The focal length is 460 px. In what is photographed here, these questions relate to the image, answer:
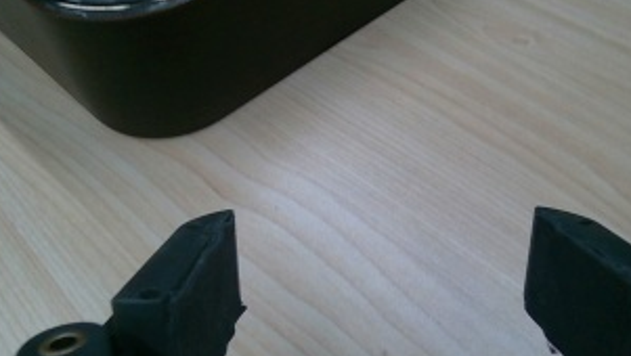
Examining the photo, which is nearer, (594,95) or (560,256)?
(560,256)

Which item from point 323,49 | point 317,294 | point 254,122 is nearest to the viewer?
point 317,294

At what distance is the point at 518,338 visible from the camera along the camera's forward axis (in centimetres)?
15.9

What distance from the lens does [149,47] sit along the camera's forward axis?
0.582ft

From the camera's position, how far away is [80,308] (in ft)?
0.564

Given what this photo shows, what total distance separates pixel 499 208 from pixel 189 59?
0.145m

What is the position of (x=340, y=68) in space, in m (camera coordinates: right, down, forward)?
(0.014, -0.059, 0.251)

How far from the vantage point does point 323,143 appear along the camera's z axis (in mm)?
218

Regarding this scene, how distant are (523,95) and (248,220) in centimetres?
15.8

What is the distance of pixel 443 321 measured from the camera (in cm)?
16.4

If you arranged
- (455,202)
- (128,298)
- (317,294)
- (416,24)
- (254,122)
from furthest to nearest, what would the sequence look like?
(416,24) > (254,122) > (455,202) > (317,294) > (128,298)

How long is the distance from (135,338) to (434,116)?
192 mm

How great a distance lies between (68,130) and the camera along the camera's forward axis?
22.7 cm

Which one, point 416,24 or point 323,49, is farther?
point 416,24

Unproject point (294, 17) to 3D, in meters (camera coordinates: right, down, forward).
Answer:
(-0.010, -0.076, 0.223)

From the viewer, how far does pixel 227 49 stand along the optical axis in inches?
7.98

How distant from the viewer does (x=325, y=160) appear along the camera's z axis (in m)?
0.212

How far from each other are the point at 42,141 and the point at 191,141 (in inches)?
2.76

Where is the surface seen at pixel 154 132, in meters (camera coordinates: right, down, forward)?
(-0.073, -0.020, 0.214)

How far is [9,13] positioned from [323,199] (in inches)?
6.47

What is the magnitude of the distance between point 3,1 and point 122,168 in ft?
0.281

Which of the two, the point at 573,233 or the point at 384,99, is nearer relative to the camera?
the point at 573,233

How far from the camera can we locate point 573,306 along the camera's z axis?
0.256ft
